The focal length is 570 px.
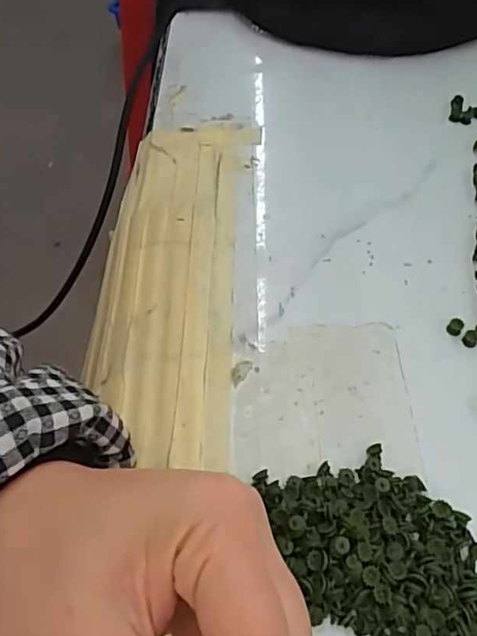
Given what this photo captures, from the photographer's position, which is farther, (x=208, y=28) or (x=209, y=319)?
(x=208, y=28)

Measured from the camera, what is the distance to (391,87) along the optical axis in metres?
0.400

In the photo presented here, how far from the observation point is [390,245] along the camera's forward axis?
324 millimetres

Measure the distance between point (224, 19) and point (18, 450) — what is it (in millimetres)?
399

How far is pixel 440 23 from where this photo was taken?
431 millimetres

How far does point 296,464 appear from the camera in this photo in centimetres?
26.0

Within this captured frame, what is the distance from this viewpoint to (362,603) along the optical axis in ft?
0.739

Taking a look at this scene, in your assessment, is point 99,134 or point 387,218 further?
point 99,134

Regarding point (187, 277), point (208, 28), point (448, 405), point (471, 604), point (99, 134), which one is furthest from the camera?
point (99, 134)

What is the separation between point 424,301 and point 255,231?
10.3 centimetres

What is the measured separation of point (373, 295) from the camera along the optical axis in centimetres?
30.6

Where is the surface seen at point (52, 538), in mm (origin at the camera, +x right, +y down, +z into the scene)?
(-51, 60, 159)

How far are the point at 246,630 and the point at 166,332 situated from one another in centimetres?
16.9

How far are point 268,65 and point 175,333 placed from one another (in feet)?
0.749

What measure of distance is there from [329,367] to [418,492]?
71mm

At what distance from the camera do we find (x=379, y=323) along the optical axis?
0.297 meters

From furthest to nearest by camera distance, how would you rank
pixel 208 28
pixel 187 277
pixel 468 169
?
pixel 208 28, pixel 468 169, pixel 187 277

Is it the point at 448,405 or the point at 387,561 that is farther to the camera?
the point at 448,405

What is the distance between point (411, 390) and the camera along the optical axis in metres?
0.277

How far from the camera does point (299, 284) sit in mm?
312

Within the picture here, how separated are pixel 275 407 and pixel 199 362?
4.3 centimetres

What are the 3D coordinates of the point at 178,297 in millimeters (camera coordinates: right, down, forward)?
(-32, -11, 301)

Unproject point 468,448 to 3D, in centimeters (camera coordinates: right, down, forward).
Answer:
(10.6, 6.0, 26.3)
